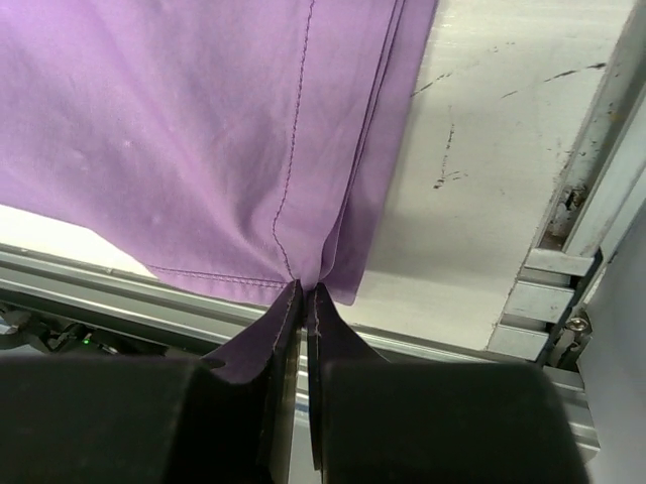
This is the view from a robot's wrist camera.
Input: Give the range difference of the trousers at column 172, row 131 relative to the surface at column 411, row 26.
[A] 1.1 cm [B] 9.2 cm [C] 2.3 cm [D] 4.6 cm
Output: D
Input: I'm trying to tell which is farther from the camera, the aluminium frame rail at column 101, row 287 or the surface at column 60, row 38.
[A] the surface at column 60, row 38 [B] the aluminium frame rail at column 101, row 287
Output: B
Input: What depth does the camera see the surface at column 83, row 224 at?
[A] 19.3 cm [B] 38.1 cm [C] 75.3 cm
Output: A
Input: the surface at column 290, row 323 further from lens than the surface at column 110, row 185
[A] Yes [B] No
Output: B
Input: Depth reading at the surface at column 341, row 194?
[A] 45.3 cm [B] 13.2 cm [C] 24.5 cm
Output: B
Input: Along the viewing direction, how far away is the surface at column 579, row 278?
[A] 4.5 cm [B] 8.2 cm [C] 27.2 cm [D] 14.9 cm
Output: D
